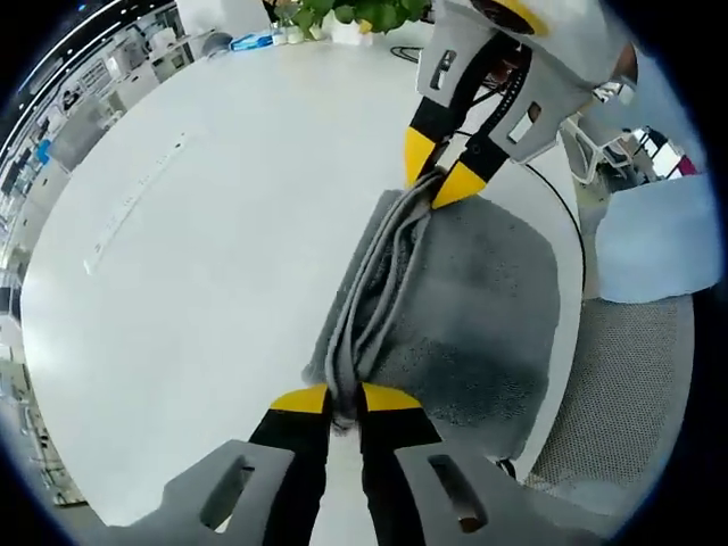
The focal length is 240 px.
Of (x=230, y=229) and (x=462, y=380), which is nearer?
(x=462, y=380)

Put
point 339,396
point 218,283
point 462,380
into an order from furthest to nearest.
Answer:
point 218,283, point 462,380, point 339,396

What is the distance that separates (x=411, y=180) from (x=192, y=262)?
0.654ft

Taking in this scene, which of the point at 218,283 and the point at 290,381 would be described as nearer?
the point at 290,381

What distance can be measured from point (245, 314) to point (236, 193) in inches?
4.98

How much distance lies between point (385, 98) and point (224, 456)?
41.2 cm

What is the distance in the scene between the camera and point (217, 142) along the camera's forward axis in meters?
0.25

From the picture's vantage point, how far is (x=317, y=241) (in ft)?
0.64

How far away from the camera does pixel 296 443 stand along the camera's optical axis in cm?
6.4

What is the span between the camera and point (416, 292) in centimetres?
16.5

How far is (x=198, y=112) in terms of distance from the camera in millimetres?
292

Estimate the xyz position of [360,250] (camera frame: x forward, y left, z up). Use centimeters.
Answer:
(18.7, -0.4, 2.0)

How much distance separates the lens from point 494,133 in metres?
0.10

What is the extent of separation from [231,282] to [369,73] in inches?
16.96

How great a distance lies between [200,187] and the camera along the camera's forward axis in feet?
0.73

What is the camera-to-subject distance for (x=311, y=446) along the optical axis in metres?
0.06

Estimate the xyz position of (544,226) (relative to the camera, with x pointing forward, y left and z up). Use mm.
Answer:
(220, -228, 60)

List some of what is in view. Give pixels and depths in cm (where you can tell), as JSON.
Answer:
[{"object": "grey towel", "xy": [478, 307]}, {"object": "white table", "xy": [195, 249], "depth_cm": 19.2}]
